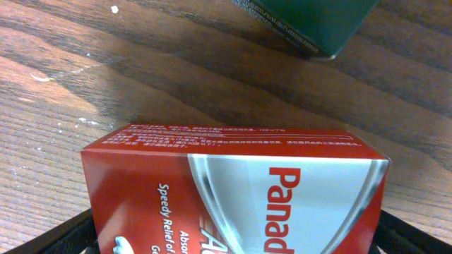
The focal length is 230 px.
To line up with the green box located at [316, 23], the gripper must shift right.
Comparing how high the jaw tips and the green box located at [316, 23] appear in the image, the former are lower.
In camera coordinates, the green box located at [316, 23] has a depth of 56mm.
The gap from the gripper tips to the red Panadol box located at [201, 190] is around 36mm.
